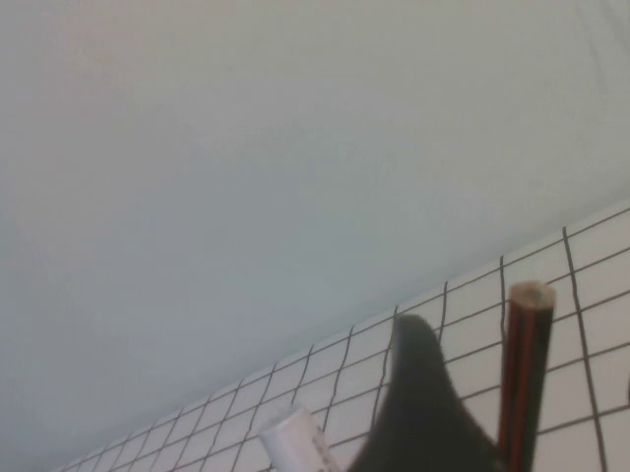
<question>Find the depth of the spot at (92,96).</question>
<answer>Depth: 48.1 cm.</answer>
<question>Let me check the distance from the spot at (580,160) to the spot at (436,404).</question>
<answer>40.6 cm</answer>
<question>How far does the camera sit from the spot at (436,404)?</question>
<answer>About 6.0 cm from the camera.</answer>
<question>Find the real distance, not the image one, between the spot at (407,19) and the spot at (92,96).</question>
<answer>approx 25.5 cm</answer>
<question>Find the depth of the spot at (218,226).</question>
<answer>52.0 cm or so.</answer>
